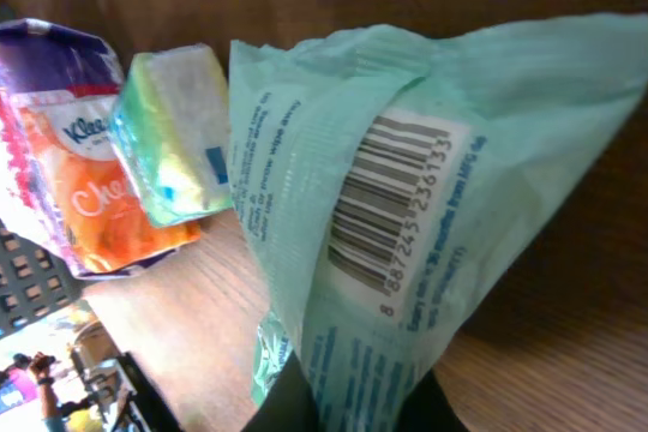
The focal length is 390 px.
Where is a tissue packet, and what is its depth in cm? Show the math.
Location: (168, 121)
Edge pixels: (160, 53), (185, 220)
Span in the image = √((185 − 160)² + (220 − 53)²) = 169 px
Physical span ≈ 5.4 cm
Depth = focal length × physical span ÷ span in the image = 390 × 5.4 ÷ 169 = 12.5 cm
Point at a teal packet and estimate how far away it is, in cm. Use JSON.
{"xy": [419, 143], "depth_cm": 6.0}
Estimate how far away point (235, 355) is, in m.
0.23
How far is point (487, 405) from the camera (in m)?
0.10
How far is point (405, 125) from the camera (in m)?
0.06
